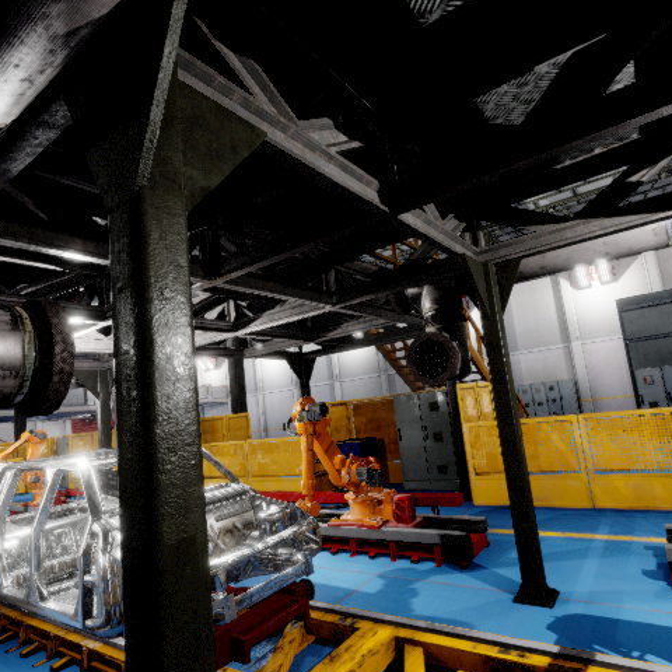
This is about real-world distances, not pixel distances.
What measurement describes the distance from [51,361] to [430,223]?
3.00 meters

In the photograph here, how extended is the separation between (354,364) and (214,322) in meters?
25.3

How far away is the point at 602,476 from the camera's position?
6.98 m

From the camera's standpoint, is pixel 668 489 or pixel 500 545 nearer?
pixel 500 545

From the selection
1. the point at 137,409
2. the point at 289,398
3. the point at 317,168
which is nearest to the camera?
the point at 137,409

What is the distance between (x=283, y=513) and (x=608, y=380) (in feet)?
75.8

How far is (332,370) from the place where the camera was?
3278 cm

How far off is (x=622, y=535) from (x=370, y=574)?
333 centimetres

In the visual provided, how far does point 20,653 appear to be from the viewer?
449 centimetres

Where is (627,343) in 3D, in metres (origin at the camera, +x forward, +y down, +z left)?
(14.07, 0.26, -9.46)

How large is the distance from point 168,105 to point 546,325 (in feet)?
85.1

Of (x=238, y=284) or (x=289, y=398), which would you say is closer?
(x=238, y=284)

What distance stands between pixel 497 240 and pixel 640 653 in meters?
20.0

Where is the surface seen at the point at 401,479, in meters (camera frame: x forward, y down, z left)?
(11.32, 3.67, -1.69)

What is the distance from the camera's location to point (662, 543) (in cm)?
520

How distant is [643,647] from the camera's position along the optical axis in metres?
3.26

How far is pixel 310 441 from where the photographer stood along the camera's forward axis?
5.66m

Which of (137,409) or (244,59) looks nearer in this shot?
(137,409)

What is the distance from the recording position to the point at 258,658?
385cm

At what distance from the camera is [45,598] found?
13.8ft

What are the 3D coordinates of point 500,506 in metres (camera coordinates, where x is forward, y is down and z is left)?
(7.87, 3.06, -2.97)

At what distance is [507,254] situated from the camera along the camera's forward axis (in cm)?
471

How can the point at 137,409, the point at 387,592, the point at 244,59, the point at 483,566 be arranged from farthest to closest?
1. the point at 483,566
2. the point at 387,592
3. the point at 244,59
4. the point at 137,409
